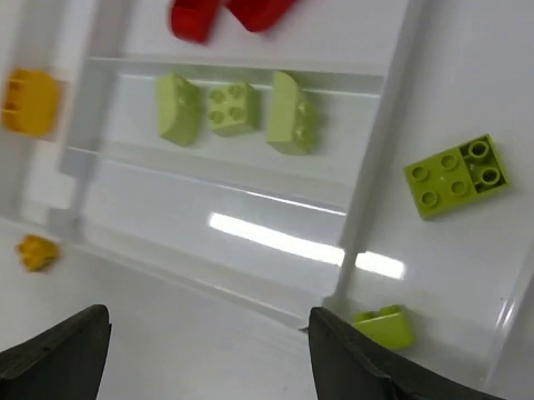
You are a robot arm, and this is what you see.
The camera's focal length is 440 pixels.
Relative to the small darker green lego at (388, 328), the yellow lego at (32, 92) in camera depth is farther.
In this photo, the way the brighter green brick at (178, 96) must go, left or right, to reach the yellow lego at (32, 92) is left.
In this photo, the way the yellow lego at (32, 92) must go, left or right, to reach the small darker green lego at (388, 328) is right.
The way the brighter green brick at (178, 96) must go, vertically in the frame, to land at the small darker green lego at (388, 328) is down.
